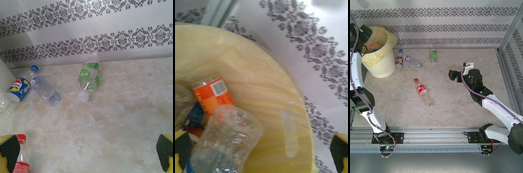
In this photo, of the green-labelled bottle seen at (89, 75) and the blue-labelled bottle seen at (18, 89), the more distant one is the blue-labelled bottle.
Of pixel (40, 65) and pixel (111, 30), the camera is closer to pixel (111, 30).
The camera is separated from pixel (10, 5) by 0.517 metres.
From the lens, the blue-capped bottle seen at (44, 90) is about 0.470 metres away.
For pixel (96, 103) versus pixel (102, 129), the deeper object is pixel (96, 103).
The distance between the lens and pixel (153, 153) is 0.283 metres.
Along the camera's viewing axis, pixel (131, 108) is 0.373 metres out.
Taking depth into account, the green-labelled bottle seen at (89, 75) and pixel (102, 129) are 0.164 metres apart.
